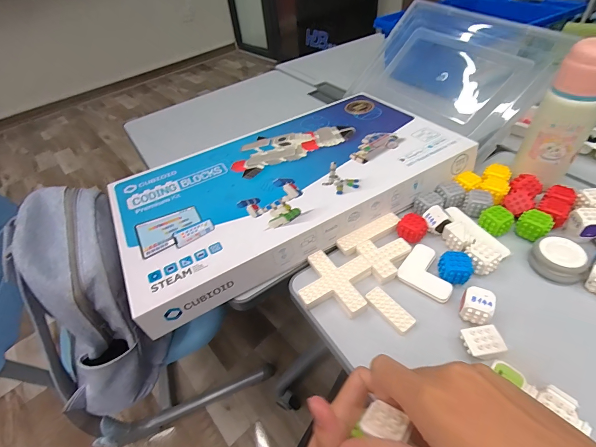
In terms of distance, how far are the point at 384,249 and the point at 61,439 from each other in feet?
3.28

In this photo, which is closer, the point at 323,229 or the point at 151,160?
the point at 323,229

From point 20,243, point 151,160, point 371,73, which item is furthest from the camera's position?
point 151,160

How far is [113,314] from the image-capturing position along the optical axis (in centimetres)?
47.6

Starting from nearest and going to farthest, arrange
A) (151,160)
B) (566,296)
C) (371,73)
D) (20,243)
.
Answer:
(566,296) < (20,243) < (371,73) < (151,160)

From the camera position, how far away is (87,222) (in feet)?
1.54

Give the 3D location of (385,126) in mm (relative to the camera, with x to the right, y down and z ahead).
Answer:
(161, -179, 582)

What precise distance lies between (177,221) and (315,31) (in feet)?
6.54

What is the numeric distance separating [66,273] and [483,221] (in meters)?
0.59

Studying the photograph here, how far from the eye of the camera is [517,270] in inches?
16.47

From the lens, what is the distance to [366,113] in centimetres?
63.1

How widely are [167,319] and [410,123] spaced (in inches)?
20.09

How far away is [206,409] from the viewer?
2.879 feet

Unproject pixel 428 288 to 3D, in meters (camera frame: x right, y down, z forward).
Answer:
(0.166, 0.083, 0.401)

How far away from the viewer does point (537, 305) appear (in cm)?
38.6

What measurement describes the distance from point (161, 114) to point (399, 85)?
0.62 m

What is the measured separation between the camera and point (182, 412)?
34.49 inches

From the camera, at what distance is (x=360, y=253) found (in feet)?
1.45

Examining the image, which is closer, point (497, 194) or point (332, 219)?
point (332, 219)

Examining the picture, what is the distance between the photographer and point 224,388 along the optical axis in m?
0.92

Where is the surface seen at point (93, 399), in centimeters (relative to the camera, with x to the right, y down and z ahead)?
(-34.8, 30.0, 53.7)

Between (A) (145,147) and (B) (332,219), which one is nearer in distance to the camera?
(B) (332,219)

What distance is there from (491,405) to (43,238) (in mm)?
539
